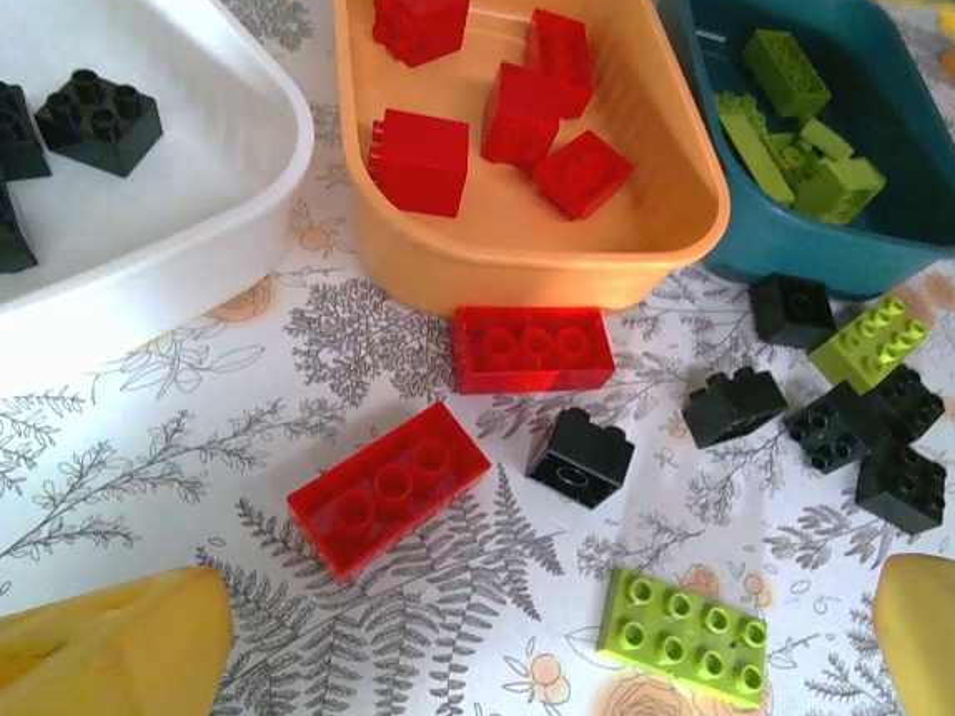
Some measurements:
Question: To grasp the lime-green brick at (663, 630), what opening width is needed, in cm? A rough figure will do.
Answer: 3

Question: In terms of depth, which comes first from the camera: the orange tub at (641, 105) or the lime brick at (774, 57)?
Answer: orange tub

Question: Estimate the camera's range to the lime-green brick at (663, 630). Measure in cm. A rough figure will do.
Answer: 24

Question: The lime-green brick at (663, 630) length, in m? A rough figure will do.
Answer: 0.07

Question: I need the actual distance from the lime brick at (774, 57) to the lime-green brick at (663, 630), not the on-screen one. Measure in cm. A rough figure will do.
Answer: 38

